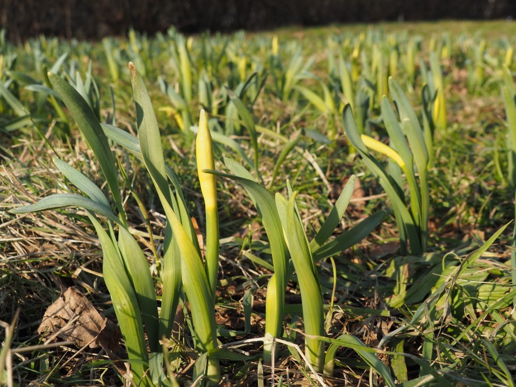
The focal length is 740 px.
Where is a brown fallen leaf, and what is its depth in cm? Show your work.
Pixel: (80, 323)
Opposite edges: (48, 307), (119, 345)
Span in the image = sqrt((119 - 48)^2 + (345 - 307)^2) = 81 px
Physical span ≈ 5.2 cm
Depth = focal length * physical span / span in the image = 740 * 5.2 / 81 = 47.5 cm
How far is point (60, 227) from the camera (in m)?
0.56
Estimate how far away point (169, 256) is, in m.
0.45
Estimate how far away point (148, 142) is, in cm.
42.0
